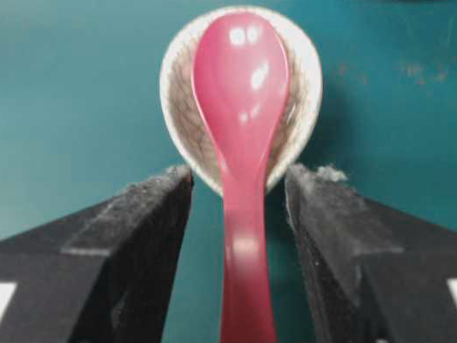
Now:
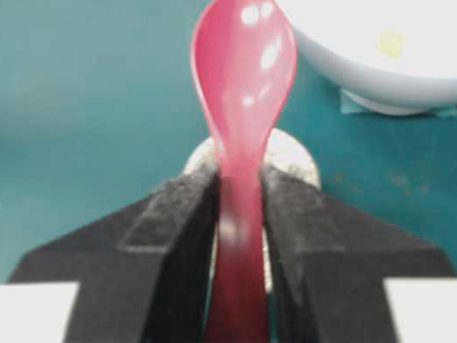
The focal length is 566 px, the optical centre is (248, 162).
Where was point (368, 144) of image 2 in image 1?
[375, 30]
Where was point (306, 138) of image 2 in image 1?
[304, 28]
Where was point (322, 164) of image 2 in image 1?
[323, 55]
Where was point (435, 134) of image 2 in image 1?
[451, 15]
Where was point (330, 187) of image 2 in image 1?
[333, 80]
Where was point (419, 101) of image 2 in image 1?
out of view
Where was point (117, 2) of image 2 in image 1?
out of view
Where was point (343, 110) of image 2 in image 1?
out of view
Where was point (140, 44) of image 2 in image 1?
out of view
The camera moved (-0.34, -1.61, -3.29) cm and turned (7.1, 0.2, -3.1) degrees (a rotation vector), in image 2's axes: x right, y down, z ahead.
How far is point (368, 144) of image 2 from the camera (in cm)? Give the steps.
Same point in image 1: (375, 30)
Lens distortion: small
Corrected for the turn = (375, 30) rotated by (-7.1, -0.2, 3.1) degrees = (375, 109)
Disparity in y = 109 - 144 = -35 px
Pixels from centre = 109 - 162 = -53 px
Depth = (focal length * move down - pixels from centre * move ahead) / disparity = (566 * (-1.61) - (-53) * (-3.29)) / (-35) = (-911.26 - 174.37) / (-35) = -1085.63 / (-35) = 31.0 cm
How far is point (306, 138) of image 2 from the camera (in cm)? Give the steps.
Same point in image 1: (304, 28)
Lens distortion: small
Corrected for the turn = (304, 28) rotated by (-7.1, -0.2, 3.1) degrees = (306, 103)
Disparity in y = 103 - 138 = -35 px
Pixels from centre = 103 - 162 = -59 px
Depth = (focal length * move down - pixels from centre * move ahead) / disparity = (566 * (-1.61) - (-59) * (-3.29)) / (-35) = (-911.26 - 194.11) / (-35) = -1105.37 / (-35) = 31.6 cm
